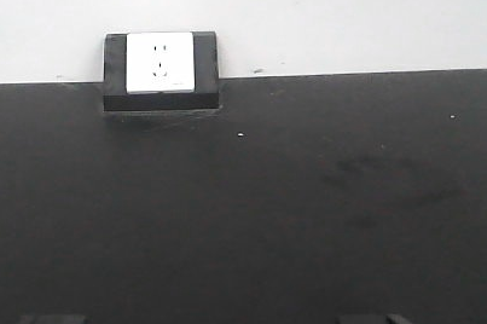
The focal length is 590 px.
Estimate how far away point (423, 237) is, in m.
0.552
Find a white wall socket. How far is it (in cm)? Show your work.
Pixel: (158, 58)
Opposite edges: (126, 62), (193, 62)
Size in pixels = 193 - 126 = 67 px
Actual size: about 8.6 cm
Depth = focal length * actual size / size in pixels = 590 * 8.6 / 67 = 75.7 cm
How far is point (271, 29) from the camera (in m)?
0.787
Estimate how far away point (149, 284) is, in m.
0.514
